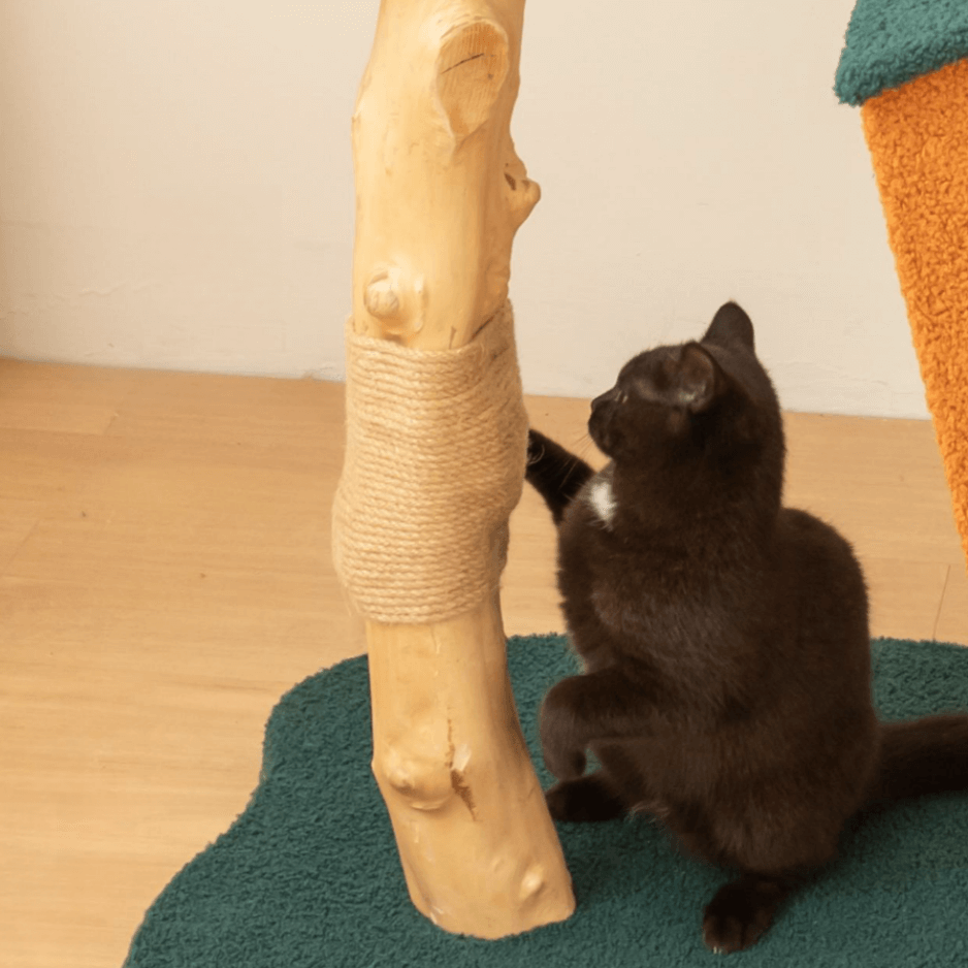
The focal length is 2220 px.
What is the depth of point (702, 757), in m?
1.299
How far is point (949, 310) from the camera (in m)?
1.244
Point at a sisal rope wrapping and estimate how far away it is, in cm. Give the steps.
Pixel: (428, 473)
Opposite edges: (404, 621), (506, 302)
Span in the image = sqrt((506 - 404)**2 + (621 - 302)**2) = 335 px
Actual span ~ 18.5 cm
Distance from the camera = focal length * actual span / span in the image = 2220 * 18.5 / 335 = 122.6 cm
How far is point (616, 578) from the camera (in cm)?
126.1
